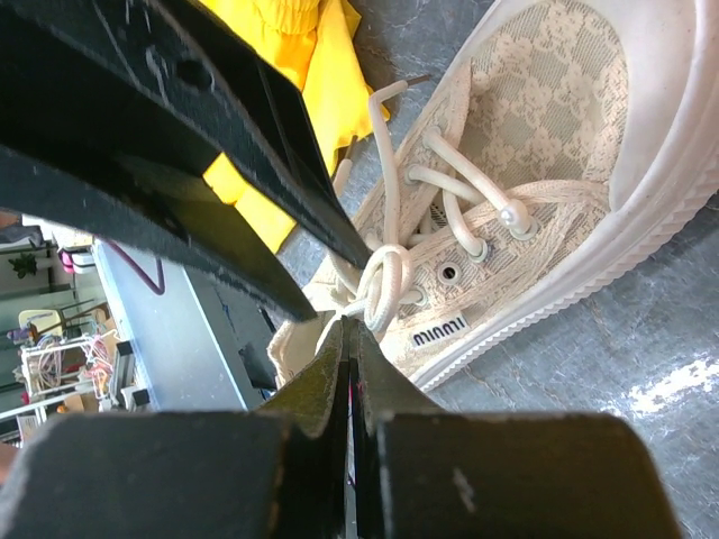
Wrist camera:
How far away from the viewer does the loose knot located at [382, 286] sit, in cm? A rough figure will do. About 15cm
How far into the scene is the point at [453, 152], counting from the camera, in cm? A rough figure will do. About 15cm
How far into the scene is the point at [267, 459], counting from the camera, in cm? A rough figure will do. About 3cm
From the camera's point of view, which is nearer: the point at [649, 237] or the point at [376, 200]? The point at [649, 237]
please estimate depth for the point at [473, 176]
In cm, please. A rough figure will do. About 15cm
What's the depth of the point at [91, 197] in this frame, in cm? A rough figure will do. About 12cm
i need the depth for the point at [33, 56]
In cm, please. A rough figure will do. About 11cm
